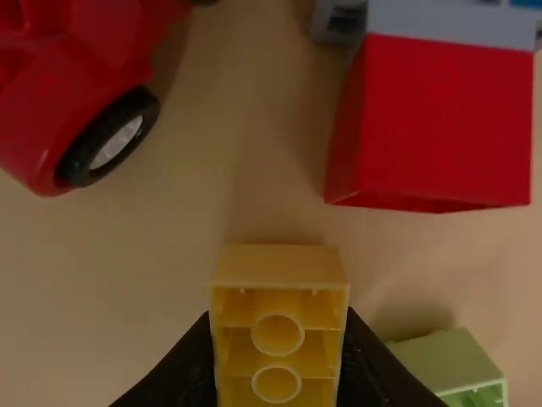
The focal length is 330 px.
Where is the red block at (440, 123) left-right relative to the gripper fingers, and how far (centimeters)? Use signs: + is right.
2.9

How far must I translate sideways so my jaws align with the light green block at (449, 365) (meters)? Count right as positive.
0.046

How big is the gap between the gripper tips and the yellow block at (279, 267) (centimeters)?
2.5

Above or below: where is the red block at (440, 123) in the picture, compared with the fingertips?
above

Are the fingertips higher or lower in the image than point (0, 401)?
higher

